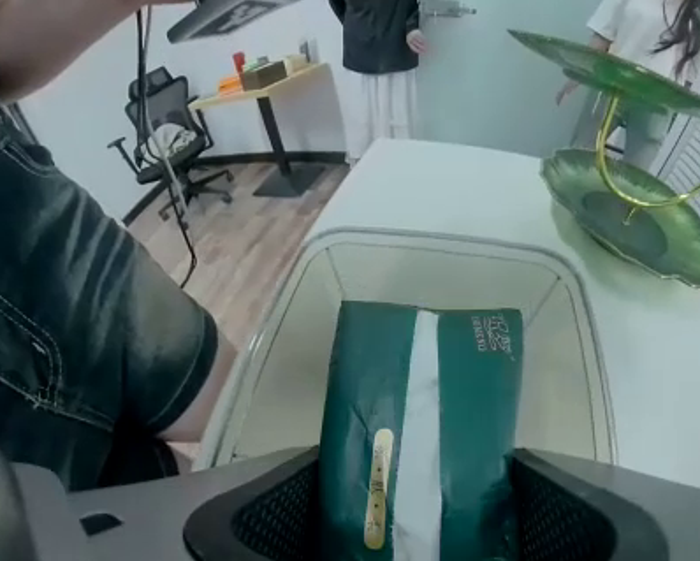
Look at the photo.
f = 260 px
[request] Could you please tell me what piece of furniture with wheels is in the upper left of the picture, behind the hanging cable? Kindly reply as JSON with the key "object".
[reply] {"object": "office chair"}
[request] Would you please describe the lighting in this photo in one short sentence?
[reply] The scene is brightly and fairly evenly lit.
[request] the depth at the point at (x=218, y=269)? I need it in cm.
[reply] 152.3
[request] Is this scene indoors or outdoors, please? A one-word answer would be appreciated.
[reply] Indoors
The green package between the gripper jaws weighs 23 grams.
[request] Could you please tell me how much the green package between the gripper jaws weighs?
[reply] 23 grams
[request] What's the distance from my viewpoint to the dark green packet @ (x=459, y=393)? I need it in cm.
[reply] 8.3
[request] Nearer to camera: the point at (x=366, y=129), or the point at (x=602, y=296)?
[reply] point at (x=602, y=296)
